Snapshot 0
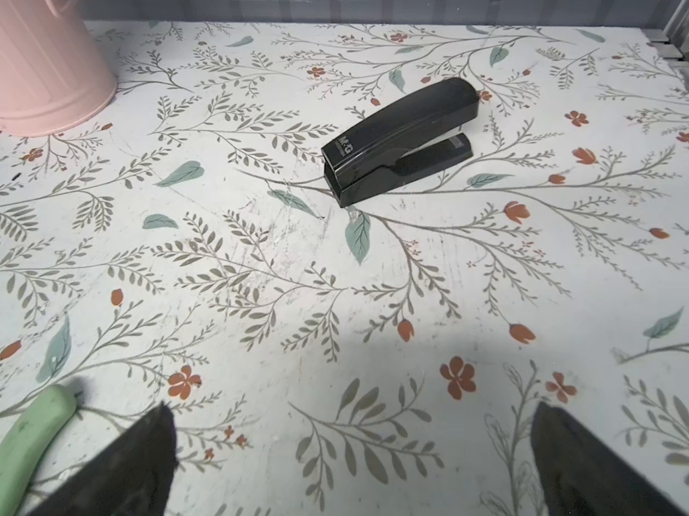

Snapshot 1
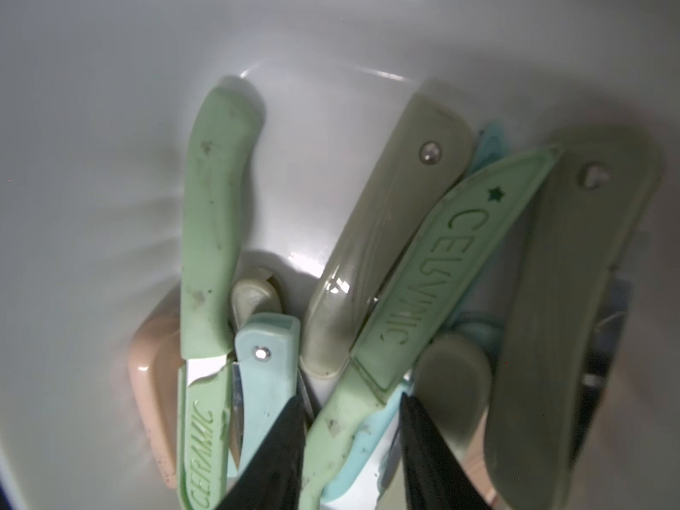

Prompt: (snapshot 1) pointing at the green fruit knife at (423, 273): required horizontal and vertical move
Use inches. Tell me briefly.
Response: Shift it 1 inch right and 2 inches up.

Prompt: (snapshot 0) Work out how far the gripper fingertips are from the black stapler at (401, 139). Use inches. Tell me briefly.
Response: That's about 6 inches.

